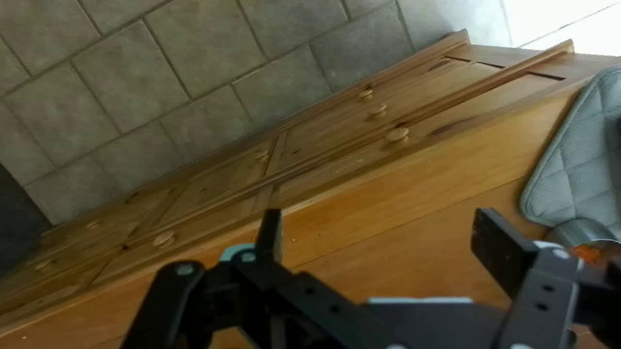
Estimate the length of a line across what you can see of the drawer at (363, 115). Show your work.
Physical size ≈ 52.2 cm
Edge pixels: (283, 149), (486, 65)
Size in the image = √((486 - 283)² + (149 - 65)²) = 220 px
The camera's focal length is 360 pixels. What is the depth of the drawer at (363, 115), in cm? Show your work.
Depth = focal length × physical size / size in the image = 360 × 52.2 / 220 = 85.4 cm
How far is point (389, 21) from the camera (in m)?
1.18
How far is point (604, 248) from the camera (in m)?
0.46
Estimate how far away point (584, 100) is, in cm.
42.2
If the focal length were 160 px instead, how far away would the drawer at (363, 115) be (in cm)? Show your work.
Depth = focal length × physical size / size in the image = 160 × 52.2 / 220 = 38.0 cm
